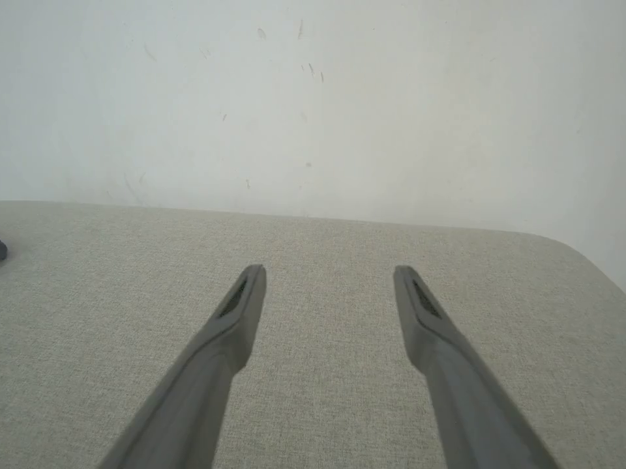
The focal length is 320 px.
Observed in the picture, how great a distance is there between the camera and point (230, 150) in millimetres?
625

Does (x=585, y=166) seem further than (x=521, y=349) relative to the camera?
Yes

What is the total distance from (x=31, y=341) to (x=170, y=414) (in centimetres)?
31.6

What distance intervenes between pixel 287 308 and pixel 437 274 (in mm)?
180

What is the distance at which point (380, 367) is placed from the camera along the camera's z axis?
0.861 feet

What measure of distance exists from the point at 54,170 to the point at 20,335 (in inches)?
22.62

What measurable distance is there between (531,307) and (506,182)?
32.4 cm

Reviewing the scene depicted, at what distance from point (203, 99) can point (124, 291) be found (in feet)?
1.265

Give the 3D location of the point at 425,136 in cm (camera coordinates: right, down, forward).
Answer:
(19.6, -17.2, 55.2)

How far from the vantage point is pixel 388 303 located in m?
0.324

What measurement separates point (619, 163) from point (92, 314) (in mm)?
802

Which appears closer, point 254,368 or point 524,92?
point 254,368

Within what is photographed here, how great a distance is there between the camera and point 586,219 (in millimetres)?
585

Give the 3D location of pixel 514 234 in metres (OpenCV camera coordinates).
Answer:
(0.313, 0.000, 0.484)

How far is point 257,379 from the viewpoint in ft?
0.831

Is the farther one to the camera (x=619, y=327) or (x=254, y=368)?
(x=619, y=327)

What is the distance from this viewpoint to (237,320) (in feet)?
0.279

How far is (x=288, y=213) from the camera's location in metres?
0.678

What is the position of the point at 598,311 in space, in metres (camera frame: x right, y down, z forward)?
(0.315, 0.085, 0.331)

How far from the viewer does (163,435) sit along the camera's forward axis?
5.8 centimetres

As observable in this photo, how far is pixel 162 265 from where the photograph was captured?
1.229 ft

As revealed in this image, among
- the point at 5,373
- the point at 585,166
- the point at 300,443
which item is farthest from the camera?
the point at 585,166

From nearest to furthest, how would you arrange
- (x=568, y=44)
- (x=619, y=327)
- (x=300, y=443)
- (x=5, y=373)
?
(x=300, y=443)
(x=5, y=373)
(x=619, y=327)
(x=568, y=44)
